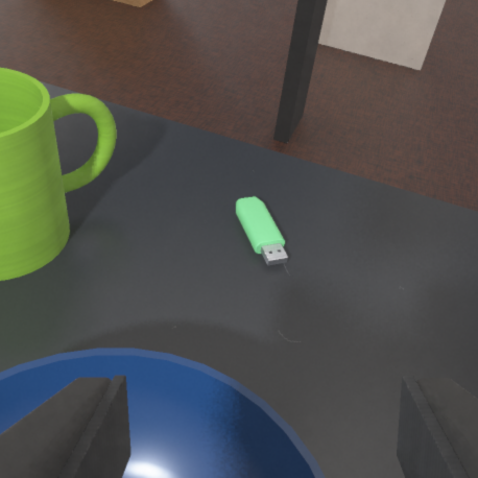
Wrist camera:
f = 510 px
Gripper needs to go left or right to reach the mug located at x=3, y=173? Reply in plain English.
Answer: left
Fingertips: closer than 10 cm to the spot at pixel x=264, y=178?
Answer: No
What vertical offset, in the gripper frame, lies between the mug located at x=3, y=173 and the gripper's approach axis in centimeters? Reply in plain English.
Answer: Move 2.7 cm up.
